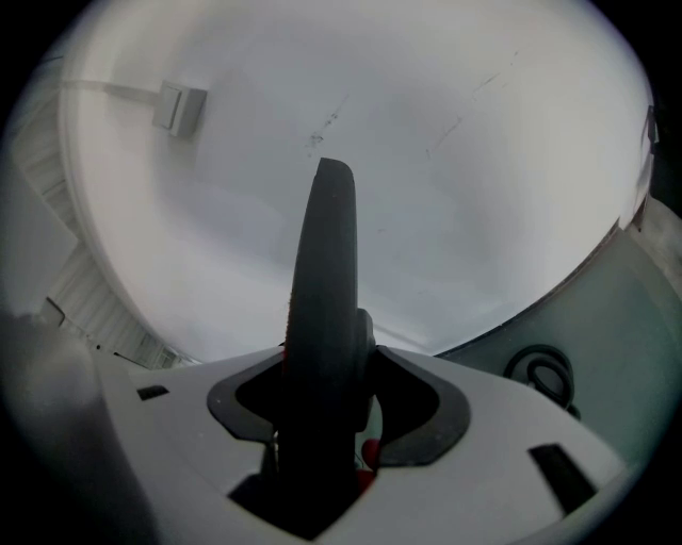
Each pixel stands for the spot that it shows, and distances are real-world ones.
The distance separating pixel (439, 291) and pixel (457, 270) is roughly three inches.
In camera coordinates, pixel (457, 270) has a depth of fourteen inches.
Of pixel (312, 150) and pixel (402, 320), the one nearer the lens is pixel (312, 150).
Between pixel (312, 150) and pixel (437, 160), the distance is eight inches.
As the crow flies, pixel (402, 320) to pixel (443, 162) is eighteen inches.
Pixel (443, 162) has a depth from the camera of eight inches.
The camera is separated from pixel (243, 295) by nineteen inches.
